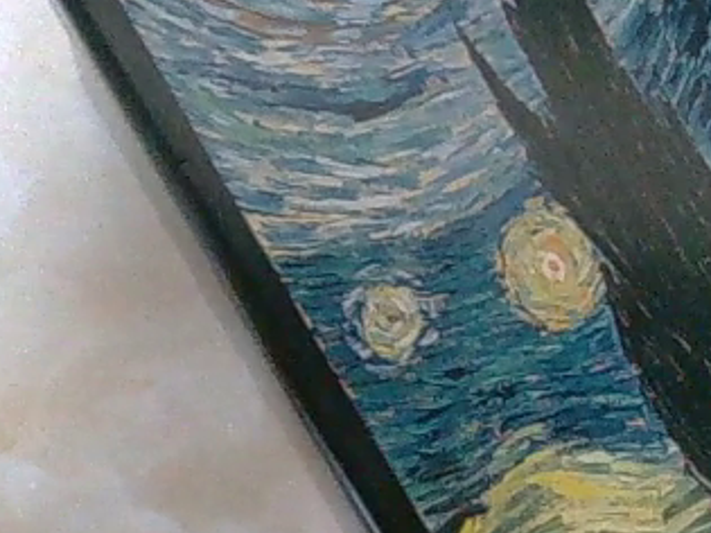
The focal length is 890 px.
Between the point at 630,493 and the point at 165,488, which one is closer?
the point at 630,493

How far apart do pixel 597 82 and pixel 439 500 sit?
0.055 meters

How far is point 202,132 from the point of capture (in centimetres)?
10.0

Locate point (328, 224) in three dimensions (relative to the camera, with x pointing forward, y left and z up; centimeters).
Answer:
(10.2, 0.3, 0.5)

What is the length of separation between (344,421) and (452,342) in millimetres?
16

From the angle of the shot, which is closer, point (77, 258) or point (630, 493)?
point (630, 493)

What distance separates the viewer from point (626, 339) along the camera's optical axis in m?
0.109

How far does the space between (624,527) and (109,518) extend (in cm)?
10.7

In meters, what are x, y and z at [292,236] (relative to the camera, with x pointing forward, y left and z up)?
(0.101, 0.007, 0.003)

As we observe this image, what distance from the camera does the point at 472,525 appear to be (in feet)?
0.341

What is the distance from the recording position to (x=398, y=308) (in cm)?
10.3

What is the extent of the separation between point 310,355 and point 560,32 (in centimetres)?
5.1

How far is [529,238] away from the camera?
0.107 meters

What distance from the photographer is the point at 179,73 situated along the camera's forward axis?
0.100 metres

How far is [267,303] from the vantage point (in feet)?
0.329

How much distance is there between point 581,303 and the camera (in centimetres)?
10.8

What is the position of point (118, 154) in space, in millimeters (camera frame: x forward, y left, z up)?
(181, 47, 22)

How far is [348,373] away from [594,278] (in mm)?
33

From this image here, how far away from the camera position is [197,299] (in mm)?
183

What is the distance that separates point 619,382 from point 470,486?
2.3 cm

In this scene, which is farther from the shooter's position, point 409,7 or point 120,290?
point 120,290
